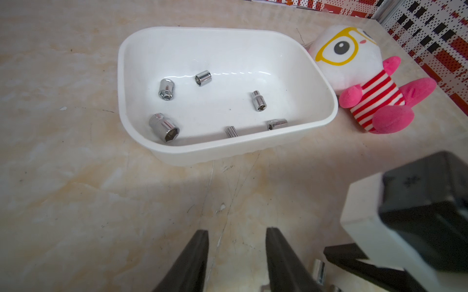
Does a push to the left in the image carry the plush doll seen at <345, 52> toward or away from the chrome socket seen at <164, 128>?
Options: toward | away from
toward
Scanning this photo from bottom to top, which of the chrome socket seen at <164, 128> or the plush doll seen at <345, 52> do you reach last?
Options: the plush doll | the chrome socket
the plush doll
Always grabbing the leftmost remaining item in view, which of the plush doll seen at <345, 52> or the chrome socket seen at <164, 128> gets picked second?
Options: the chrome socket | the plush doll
the plush doll
